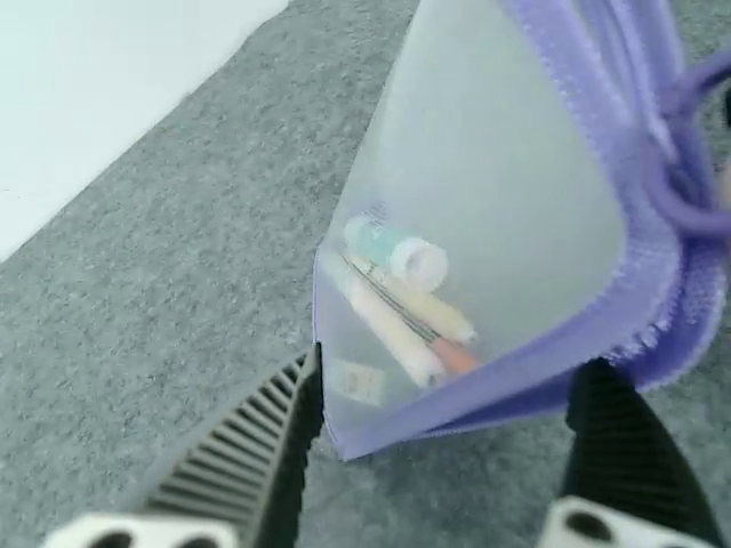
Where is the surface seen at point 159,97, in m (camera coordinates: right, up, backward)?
(-0.187, 0.163, -0.477)

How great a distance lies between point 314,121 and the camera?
40.7 centimetres

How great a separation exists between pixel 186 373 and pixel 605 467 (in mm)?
270

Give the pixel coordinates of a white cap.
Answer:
[398, 254]

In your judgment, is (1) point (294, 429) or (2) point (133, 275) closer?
(1) point (294, 429)

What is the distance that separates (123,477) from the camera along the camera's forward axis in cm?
28.8

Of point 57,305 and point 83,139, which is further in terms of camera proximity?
point 83,139

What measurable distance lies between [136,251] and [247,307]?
0.121 m

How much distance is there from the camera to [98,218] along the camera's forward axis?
425mm

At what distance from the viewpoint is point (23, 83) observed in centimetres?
39.6

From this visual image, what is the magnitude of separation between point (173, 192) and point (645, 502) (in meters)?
0.400

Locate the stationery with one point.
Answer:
(400,309)

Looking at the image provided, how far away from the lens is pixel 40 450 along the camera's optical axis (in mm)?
316

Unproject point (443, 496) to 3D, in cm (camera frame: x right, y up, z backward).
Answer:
(3.6, -9.9, -23.1)

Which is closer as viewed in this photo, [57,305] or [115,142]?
[57,305]

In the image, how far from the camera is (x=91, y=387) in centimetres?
33.0

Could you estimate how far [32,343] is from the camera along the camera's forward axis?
1.213 ft

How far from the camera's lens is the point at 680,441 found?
8.48 inches

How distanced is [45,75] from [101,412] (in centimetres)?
27.1
